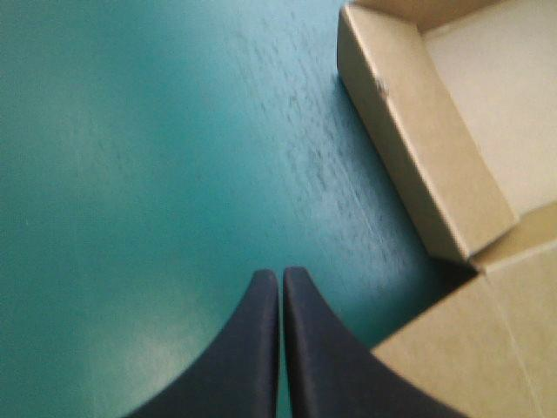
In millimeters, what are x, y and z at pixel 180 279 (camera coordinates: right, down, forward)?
(-78, 76, 356)

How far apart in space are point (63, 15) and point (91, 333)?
28.7 centimetres

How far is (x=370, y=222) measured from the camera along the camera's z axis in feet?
1.134

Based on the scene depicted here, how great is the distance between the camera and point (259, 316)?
0.296ft

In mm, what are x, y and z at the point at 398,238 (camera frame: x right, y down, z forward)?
(96, 40, 339)

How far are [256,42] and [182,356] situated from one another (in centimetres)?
26.8

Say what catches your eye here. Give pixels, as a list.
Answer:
- flat lid (470,366)

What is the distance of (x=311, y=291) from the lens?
101mm

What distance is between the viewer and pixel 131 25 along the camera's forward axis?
39.0 centimetres

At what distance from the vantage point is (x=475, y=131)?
0.330 metres

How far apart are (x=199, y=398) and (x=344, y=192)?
298 millimetres

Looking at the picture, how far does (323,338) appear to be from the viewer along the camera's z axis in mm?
81

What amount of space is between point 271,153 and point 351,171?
0.225 ft

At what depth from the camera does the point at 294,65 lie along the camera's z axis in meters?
0.372

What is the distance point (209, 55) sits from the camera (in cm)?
37.8
